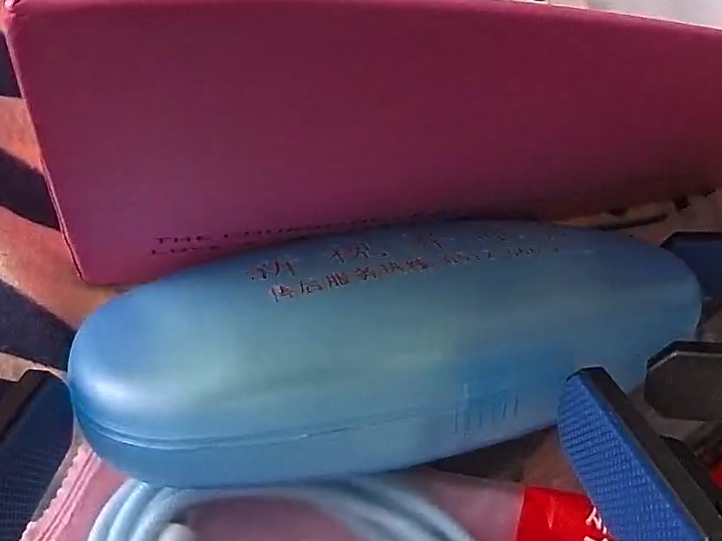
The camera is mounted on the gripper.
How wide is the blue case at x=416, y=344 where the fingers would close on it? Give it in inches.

2.0 in.

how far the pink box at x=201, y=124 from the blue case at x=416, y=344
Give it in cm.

5.7 cm.

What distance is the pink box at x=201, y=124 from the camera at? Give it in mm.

85 mm.

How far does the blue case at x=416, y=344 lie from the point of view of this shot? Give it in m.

0.111 m.

